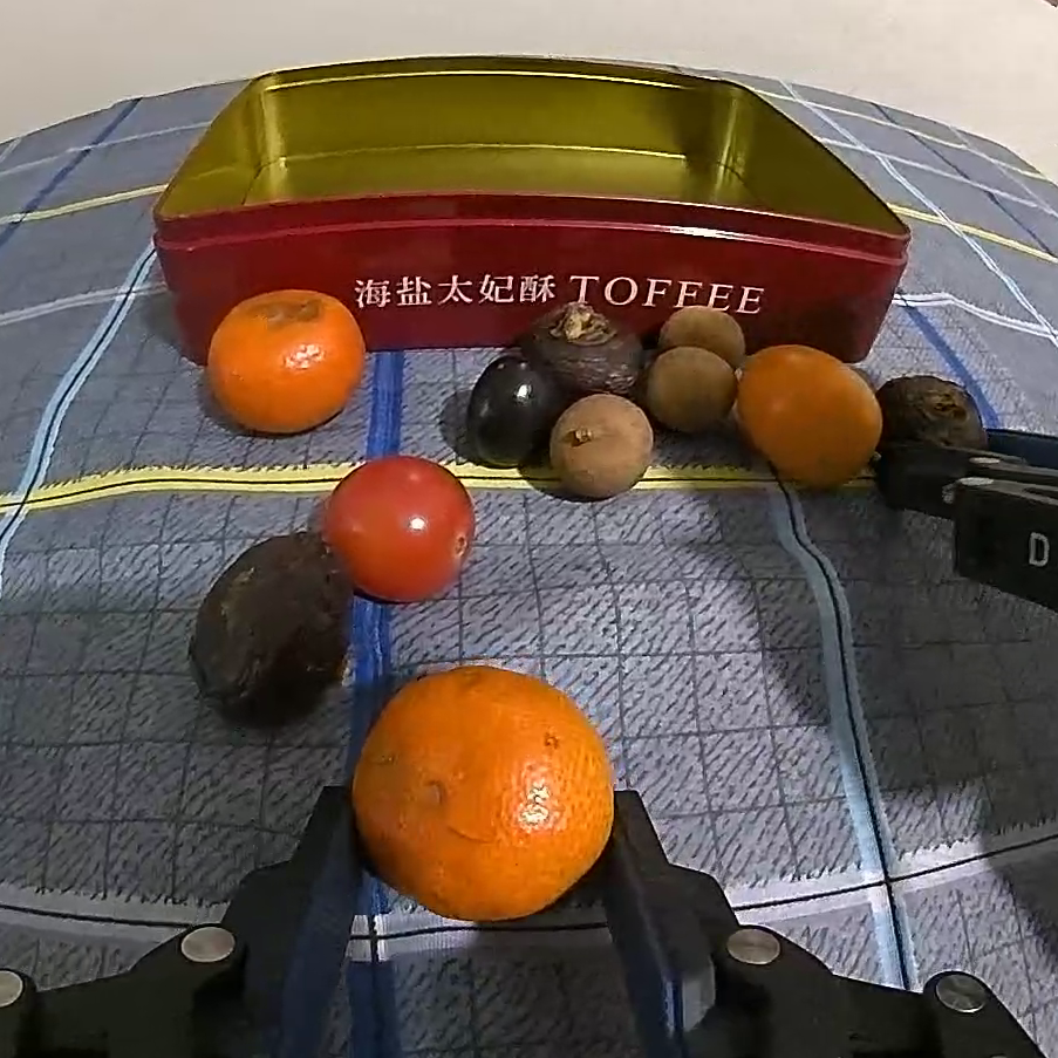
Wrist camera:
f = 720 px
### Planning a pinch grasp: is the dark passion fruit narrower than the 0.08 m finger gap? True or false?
True.

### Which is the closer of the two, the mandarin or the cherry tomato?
The mandarin.

